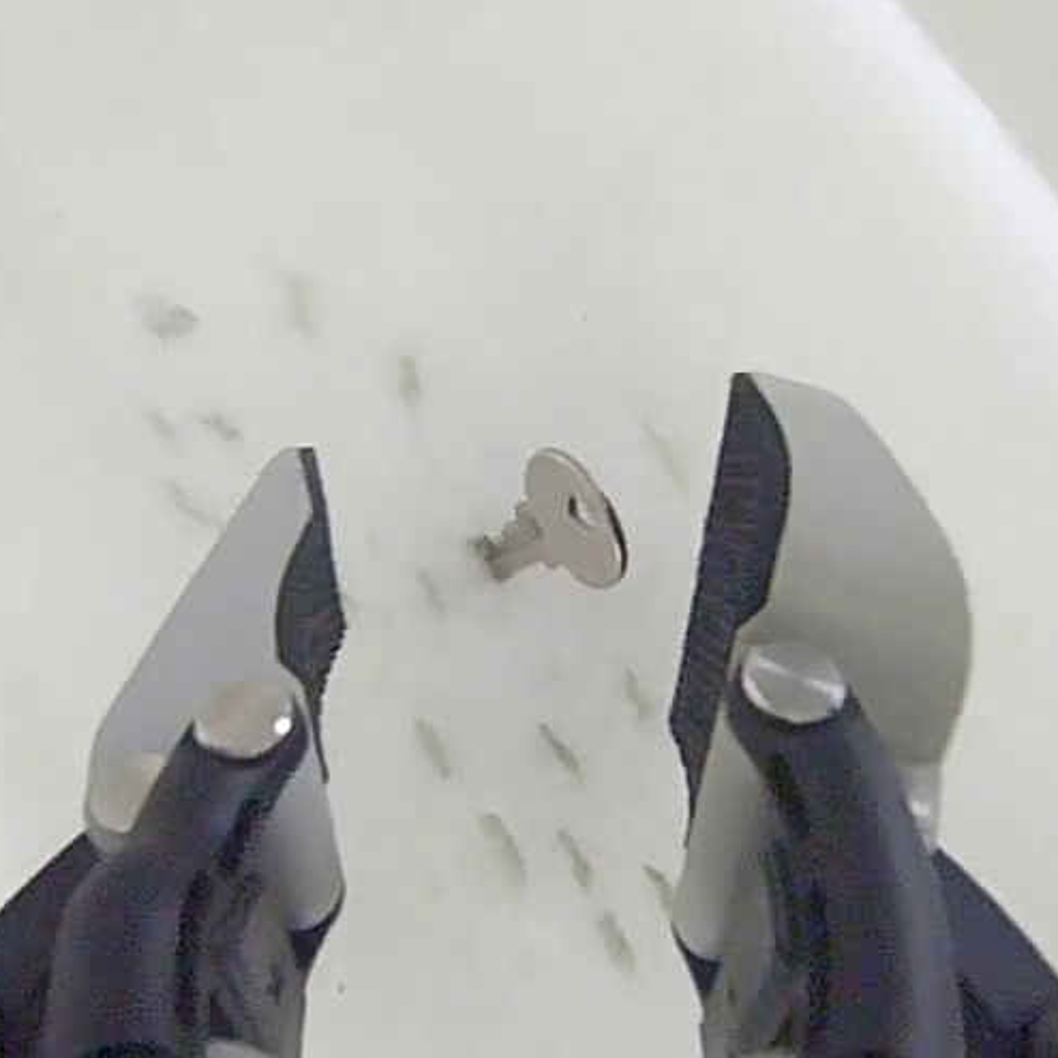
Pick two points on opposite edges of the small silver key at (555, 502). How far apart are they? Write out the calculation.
Real span: about 1.7 cm
Edge pixels: (551, 568), (559, 450)
Apparent span = sqrt((559 - 551)^2 + (568 - 450)^2) = 118 px
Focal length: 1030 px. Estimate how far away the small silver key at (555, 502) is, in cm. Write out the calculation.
Depth = focal length * real span / apparent span = 1030 * 1.7 / 118 = 14.8 cm
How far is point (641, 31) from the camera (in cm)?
15.5
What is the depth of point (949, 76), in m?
0.147
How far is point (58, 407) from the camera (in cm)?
16.3
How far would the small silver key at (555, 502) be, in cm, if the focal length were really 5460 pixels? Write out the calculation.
Depth = focal length * real span / apparent span = 5460 * 1.7 / 118 = 78.7 cm
